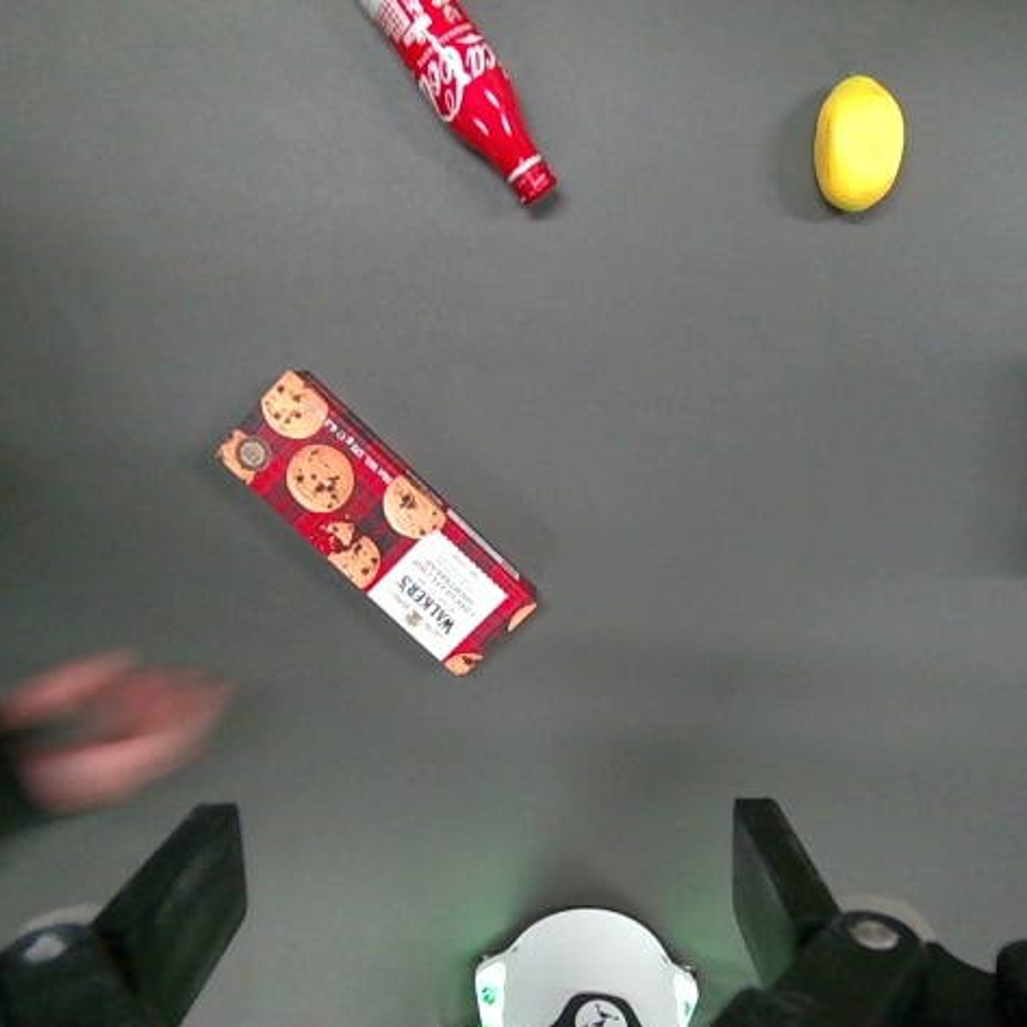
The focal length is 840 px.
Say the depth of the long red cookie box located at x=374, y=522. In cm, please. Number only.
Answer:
57.7
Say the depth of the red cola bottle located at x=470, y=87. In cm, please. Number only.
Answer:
51.1
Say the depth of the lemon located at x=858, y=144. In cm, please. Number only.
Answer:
51.6
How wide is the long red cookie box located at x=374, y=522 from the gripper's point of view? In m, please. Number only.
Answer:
0.086
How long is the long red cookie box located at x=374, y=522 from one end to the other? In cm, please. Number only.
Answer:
23.0
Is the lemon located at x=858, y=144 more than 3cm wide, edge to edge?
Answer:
yep
